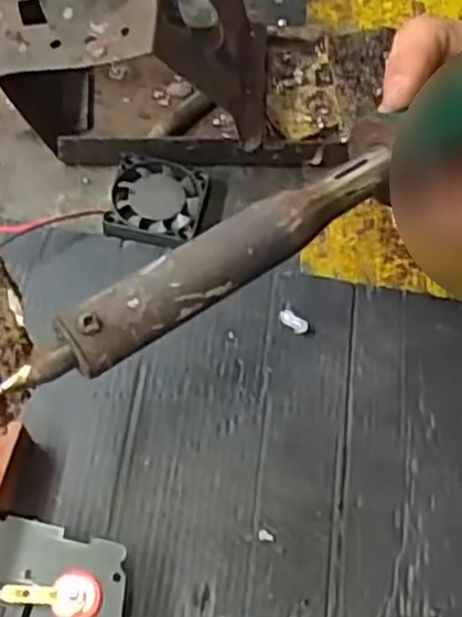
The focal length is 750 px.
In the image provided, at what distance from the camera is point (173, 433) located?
284 millimetres

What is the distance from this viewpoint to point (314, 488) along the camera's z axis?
279 millimetres

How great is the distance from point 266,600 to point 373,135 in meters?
0.16

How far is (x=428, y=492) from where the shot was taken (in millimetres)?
279

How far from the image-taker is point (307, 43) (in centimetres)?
36.7

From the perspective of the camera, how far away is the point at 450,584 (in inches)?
10.46

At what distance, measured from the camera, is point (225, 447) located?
0.928 feet

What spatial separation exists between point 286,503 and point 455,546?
0.209 ft

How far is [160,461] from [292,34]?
0.716ft

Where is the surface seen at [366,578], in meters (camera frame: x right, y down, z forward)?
(0.048, 0.096, 0.266)

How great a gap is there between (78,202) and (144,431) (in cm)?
11.4

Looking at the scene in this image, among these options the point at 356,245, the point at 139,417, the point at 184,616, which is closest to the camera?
the point at 184,616

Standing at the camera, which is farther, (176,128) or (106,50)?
(176,128)

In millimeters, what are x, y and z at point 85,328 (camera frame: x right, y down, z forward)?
(-40, 5, 204)

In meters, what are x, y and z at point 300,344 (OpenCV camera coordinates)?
(0.028, 0.015, 0.304)

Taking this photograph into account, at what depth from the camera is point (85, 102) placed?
34.7cm

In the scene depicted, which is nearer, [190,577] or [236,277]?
[236,277]

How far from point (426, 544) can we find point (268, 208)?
0.14m

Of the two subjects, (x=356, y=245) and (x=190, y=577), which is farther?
(x=356, y=245)

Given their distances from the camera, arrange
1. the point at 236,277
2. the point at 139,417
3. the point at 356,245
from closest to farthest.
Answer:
1. the point at 236,277
2. the point at 139,417
3. the point at 356,245

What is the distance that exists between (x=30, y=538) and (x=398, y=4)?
32.8 centimetres

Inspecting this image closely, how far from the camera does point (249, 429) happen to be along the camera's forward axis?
286 mm

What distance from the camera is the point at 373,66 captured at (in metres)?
0.36
